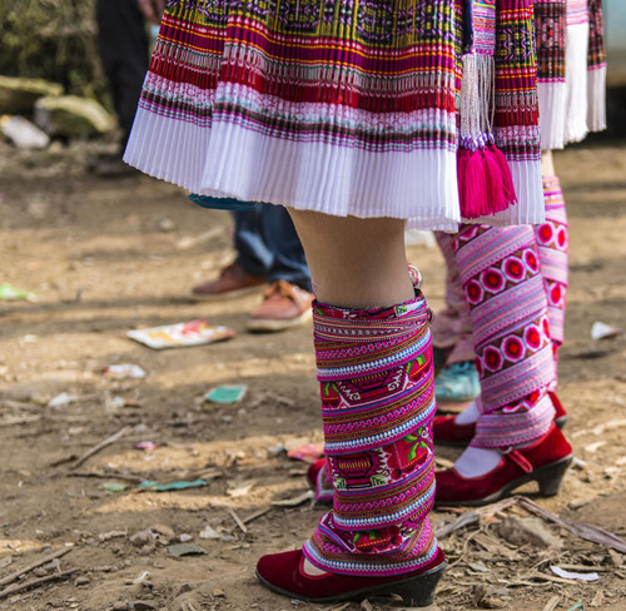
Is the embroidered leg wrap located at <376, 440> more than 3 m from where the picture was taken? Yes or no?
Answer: No.
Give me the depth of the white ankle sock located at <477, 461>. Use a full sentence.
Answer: Seen from the camera, the white ankle sock located at <477, 461> lies at a depth of 1.95 m.
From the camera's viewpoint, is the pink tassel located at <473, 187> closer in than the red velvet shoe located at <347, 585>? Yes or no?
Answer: Yes.
